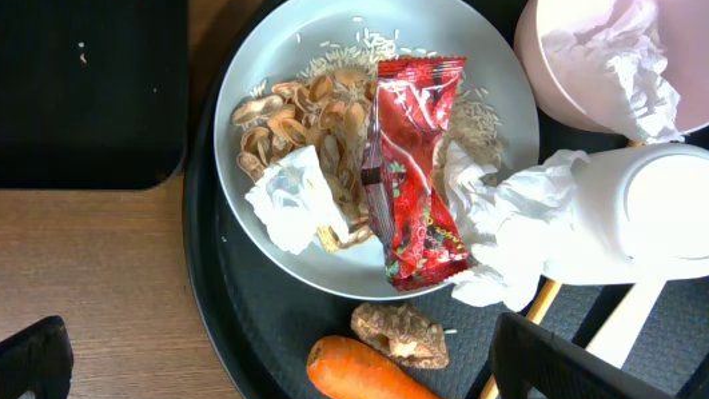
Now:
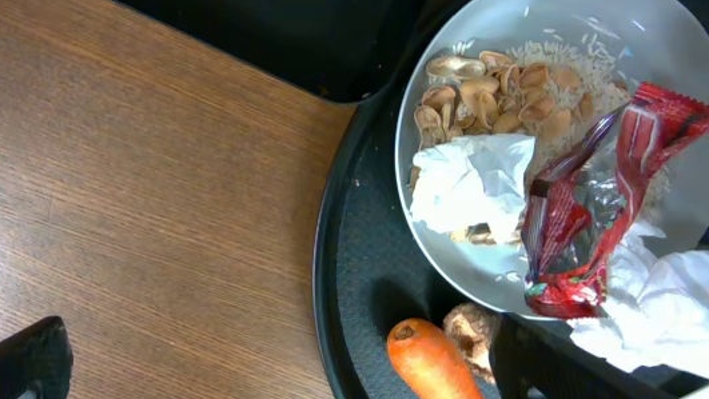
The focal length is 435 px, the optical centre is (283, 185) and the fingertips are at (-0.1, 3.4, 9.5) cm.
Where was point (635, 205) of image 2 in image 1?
[421, 164]
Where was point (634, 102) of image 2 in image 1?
[382, 79]
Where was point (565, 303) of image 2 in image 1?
[431, 269]
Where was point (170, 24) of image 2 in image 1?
[15, 187]
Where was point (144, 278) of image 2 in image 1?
out of view
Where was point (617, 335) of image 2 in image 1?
[497, 277]
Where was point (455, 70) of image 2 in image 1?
[259, 110]
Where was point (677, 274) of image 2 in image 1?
[507, 200]
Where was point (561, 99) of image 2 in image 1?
[352, 95]
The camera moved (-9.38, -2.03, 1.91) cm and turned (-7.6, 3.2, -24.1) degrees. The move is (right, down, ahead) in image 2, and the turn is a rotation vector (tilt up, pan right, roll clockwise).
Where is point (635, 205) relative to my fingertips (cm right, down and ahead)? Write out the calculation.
Same point in image 1: (421, 164)
Lens distortion: small
Without the rotation = (421, 164) rotated by (7.6, -3.2, 24.1) degrees = (405, 161)
Disparity in x = 405 - 635 = -230 px
Pixels from centre = 405 - 283 = 122 px
Depth = (focal length × move right - pixels from centre × move ahead) / disparity = (435 × (-9.38) - 122 × 1.91) / (-230) = (-4080.3 - 233.02) / (-230) = -4313.32 / (-230) = 18.8 cm
Right of the camera ≈ 15.5 cm
Down from the camera ≈ 0.9 cm
From the fingertips = (right, down, depth) - fingertips = (15.5, 0.9, 18.8) - (-0.1, 3.4, 9.5) = (15.6, -2.5, 9.3) cm
Between the fingers? no
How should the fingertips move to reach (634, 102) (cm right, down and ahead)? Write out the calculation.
Same point in image 1: (382, 79)
Lens distortion: small
Without the rotation = (382, 79) rotated by (7.6, -3.2, 24.1) degrees = (408, 66)
Disparity in x = 408 - 634 = -226 px
Pixels from centre = 408 - 283 = 125 px
Depth = (focal length × move right - pixels from centre × move ahead) / disparity = (435 × (-9.38) - 125 × 1.91) / (-226) = (-4080.3 - 238.75) / (-226) = -4319.05 / (-226) = 19.1 cm
Right of the camera ≈ 15.7 cm
Down from the camera ≈ -3.7 cm
From the fingertips = (right, down, depth) - fingertips = (15.7, -3.7, 19.1) - (-0.1, 3.4, 9.5) = (15.8, -7.1, 9.6) cm
Between the fingers? no
